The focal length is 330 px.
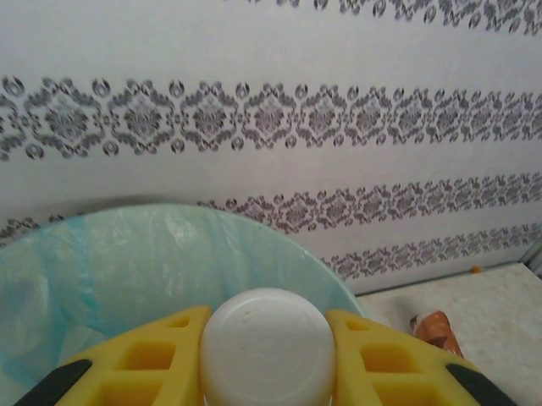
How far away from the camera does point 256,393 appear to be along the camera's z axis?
2.15 inches

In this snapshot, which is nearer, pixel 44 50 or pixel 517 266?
pixel 44 50

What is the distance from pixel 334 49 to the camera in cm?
31.0

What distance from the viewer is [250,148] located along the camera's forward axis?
1.147ft

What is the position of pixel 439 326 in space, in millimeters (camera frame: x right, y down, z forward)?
(262, 183, 498)

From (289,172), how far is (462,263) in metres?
0.516

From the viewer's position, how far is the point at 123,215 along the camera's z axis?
253 mm

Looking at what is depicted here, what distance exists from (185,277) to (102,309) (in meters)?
0.069

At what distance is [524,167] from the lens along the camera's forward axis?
53.9 centimetres

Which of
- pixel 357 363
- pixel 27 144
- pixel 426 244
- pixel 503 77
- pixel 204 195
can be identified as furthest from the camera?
pixel 426 244

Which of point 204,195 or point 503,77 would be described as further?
point 503,77

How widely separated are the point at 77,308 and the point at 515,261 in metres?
0.898

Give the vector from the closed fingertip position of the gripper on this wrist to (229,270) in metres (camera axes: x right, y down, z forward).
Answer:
(-0.031, 0.020, 0.187)

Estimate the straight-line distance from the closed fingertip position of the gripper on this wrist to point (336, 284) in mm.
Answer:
143

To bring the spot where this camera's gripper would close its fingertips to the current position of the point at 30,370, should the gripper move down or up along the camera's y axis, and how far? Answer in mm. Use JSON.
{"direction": "down", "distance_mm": 87}

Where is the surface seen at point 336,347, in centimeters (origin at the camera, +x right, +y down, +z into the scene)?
(1.5, 3.1, 7.2)

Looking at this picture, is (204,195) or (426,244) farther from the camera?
(426,244)

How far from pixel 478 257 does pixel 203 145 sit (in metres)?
0.653

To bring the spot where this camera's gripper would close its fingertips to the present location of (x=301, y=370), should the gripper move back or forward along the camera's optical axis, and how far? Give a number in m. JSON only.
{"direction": "back", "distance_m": 0.030}

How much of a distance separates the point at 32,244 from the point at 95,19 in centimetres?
16.4

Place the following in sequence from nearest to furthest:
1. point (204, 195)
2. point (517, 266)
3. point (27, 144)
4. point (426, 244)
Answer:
point (27, 144)
point (204, 195)
point (426, 244)
point (517, 266)

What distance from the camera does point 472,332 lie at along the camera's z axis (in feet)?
1.885

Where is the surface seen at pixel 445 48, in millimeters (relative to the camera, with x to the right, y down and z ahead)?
(191, -166, 348)

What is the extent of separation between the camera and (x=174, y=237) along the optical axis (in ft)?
0.884

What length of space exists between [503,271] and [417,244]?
0.283m

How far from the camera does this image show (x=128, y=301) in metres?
0.273

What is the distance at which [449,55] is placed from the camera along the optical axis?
35.5 cm
